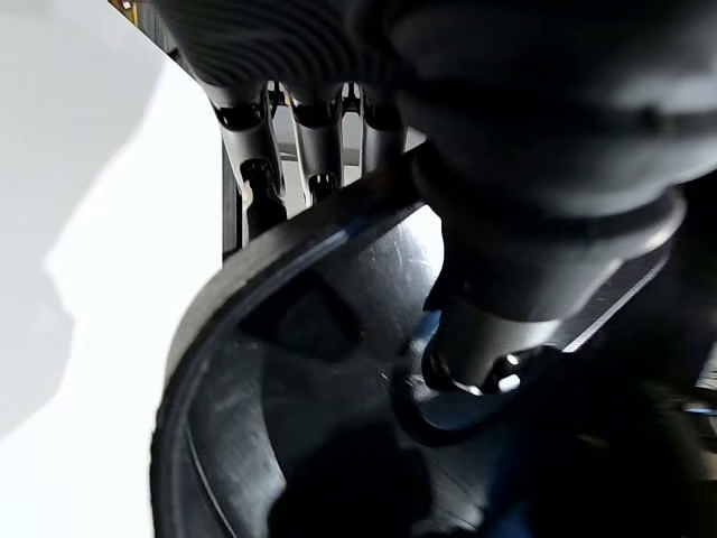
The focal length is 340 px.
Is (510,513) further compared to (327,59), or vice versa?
(510,513)

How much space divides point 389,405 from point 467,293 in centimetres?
10.2

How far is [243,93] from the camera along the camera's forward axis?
0.298ft

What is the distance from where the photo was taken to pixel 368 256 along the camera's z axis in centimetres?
11.7

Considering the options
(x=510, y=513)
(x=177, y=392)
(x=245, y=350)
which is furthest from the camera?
(x=510, y=513)

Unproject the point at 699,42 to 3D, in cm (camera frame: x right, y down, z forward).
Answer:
(3.8, -2.7, 3.8)

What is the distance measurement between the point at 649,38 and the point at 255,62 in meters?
0.07

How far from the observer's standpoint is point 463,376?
0.287ft

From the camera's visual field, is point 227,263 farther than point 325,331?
No

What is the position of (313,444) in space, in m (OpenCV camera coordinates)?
(-0.023, 0.069, 0.138)

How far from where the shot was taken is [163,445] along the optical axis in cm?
8.6

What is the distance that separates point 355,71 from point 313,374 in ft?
0.34

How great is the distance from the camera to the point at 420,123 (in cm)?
6.1

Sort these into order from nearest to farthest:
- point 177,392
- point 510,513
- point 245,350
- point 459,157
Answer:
point 459,157
point 177,392
point 245,350
point 510,513

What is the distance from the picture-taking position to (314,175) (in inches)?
4.96

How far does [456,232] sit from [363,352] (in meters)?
0.09

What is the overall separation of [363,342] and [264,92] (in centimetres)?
9.3

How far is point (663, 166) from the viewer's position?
0.05 meters

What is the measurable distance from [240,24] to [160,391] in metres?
0.28

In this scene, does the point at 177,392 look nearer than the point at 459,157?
No

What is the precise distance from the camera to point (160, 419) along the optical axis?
8.5cm

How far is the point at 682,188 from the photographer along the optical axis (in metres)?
0.17

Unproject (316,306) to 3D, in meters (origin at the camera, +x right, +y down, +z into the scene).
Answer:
(-0.019, 0.010, 0.119)
